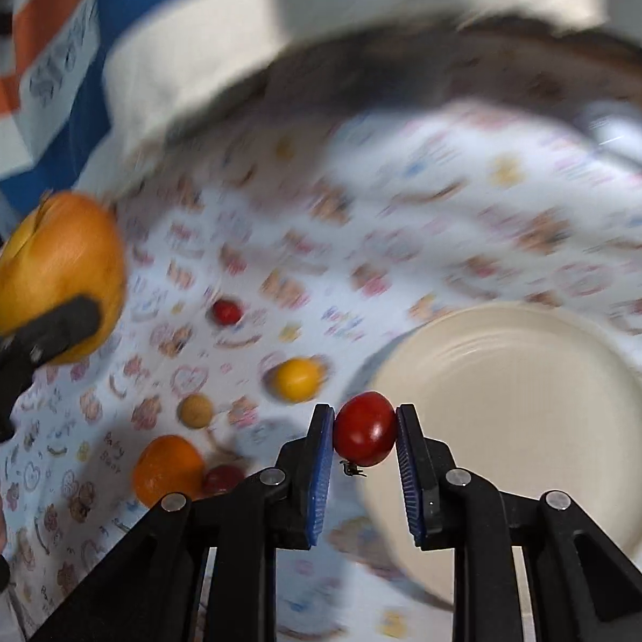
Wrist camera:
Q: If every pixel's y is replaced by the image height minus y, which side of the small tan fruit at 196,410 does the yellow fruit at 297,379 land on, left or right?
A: right
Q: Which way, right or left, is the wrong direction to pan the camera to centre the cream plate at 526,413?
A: left
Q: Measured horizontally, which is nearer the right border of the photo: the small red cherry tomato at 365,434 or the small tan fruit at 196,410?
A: the small red cherry tomato
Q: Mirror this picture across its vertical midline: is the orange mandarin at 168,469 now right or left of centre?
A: right
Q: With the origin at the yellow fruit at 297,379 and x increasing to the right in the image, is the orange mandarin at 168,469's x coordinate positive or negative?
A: negative
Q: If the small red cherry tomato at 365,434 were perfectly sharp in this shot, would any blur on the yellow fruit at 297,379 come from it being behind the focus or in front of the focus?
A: behind the focus
